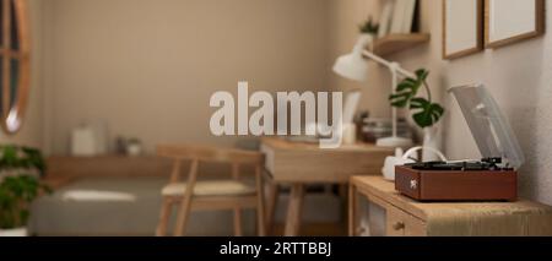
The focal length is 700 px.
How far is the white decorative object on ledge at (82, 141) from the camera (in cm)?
471.1
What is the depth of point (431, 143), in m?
2.271
